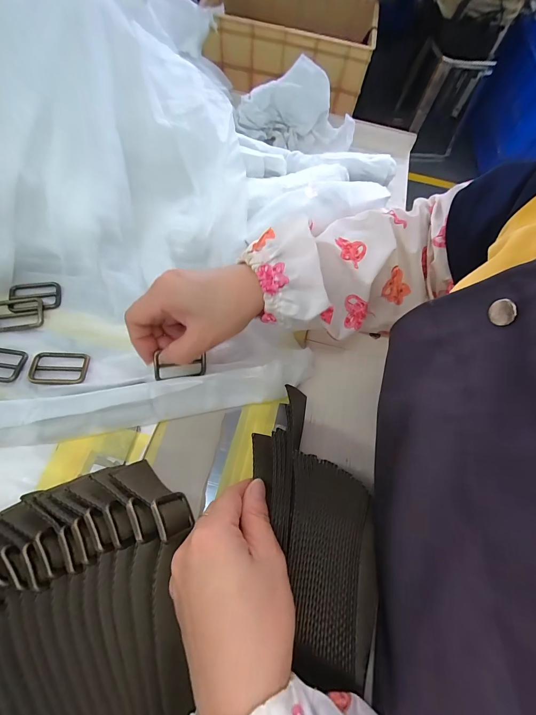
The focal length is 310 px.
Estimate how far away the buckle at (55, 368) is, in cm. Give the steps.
Opposite edges: (29, 367), (87, 370)
True size ≈ 5.1 cm
Size in pixels = √((87 - 29)² + (370 - 367)²) = 58 px
Depth = focal length × true size / size in pixels = 310 × 5.1 / 58 = 27.3 cm
